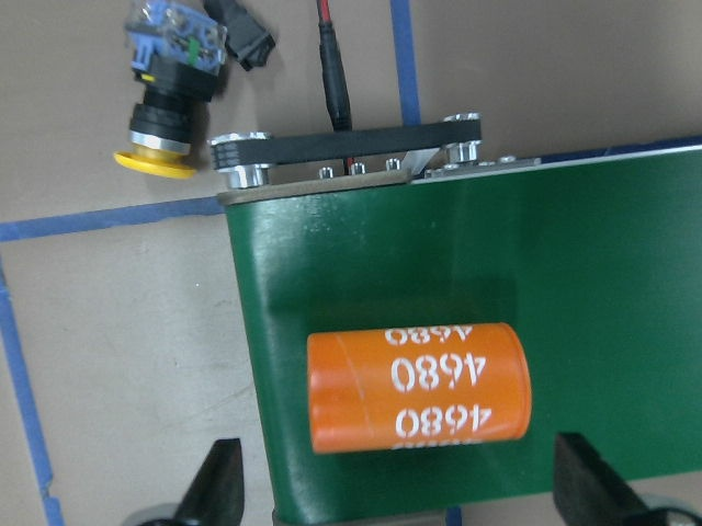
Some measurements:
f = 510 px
Prompt: In this picture, how far from the camera is the surface at 507,343?
Response: ~0.189 meters.

Prompt: Is the surface at 199,148 more in the foreground than the surface at 414,345? True or false?
Response: False.

Prompt: camera to the surface at 519,475 distance pls
Response: ~0.232 meters.

Prompt: distance from camera to the surface at 609,307?
Response: ~0.225 meters.

